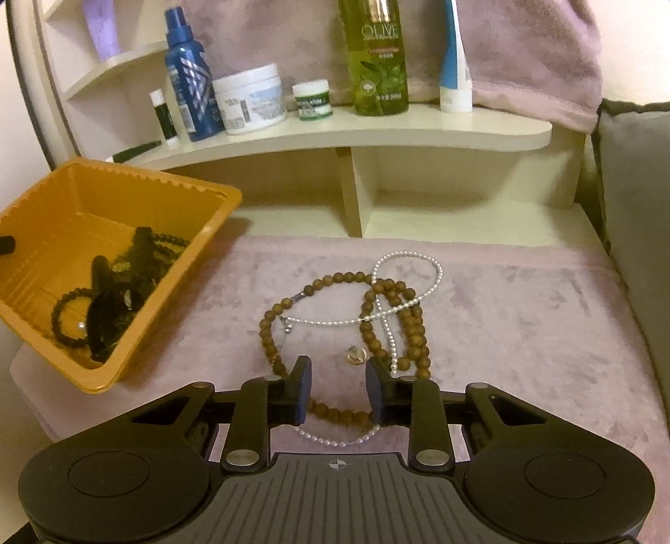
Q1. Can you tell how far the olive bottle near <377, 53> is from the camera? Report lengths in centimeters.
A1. 21 centimeters

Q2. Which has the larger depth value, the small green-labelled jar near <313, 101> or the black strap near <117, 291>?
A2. the small green-labelled jar

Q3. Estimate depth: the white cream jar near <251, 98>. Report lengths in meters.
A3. 0.25 meters

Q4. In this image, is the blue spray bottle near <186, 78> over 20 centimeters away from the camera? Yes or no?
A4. yes

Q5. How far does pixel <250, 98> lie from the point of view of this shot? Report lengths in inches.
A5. 10 inches

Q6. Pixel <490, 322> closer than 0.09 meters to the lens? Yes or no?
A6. no

